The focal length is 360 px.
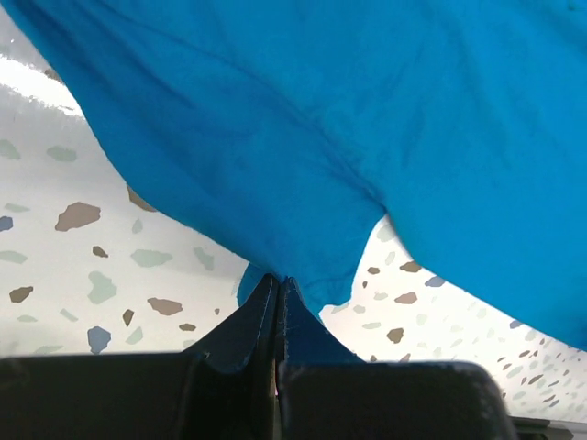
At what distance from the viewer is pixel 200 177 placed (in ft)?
0.594

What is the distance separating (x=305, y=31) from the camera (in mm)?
165

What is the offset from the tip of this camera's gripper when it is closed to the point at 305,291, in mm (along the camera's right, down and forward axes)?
(12, 21, 91)

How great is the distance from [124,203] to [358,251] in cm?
14.1

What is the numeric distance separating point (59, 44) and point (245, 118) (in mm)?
79

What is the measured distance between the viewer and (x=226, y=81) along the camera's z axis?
0.165 meters

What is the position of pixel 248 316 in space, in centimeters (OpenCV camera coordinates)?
(-1.4, 2.6, 9.7)

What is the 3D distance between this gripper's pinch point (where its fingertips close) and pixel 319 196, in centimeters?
7.5

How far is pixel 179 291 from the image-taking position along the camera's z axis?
0.212 metres

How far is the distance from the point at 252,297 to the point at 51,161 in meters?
0.118

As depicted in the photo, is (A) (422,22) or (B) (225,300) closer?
(A) (422,22)

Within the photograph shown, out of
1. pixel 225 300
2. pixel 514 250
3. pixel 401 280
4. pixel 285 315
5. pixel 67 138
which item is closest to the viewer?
pixel 285 315

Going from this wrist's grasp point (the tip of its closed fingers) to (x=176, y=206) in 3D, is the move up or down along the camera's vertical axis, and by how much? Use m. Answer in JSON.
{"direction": "up", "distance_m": 0.033}

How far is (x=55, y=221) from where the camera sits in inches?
6.74

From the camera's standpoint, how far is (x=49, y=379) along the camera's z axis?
32mm

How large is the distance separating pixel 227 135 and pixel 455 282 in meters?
0.211

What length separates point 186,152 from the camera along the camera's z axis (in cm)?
17.3

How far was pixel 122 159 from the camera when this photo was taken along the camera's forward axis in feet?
0.538

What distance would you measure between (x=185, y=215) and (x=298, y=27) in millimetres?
107

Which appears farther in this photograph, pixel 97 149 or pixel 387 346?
pixel 387 346

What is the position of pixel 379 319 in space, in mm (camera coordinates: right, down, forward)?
(62, 75, 278)

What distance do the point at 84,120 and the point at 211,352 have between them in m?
0.133

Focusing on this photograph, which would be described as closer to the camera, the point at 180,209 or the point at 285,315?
the point at 285,315

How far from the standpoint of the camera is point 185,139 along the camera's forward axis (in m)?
0.170

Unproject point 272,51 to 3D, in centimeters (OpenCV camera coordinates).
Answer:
(-1.2, -7.9, 16.4)

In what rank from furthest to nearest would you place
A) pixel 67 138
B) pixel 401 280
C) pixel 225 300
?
pixel 401 280
pixel 225 300
pixel 67 138

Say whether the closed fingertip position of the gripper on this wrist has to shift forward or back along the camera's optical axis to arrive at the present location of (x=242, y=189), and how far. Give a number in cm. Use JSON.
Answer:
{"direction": "forward", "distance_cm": 4.3}
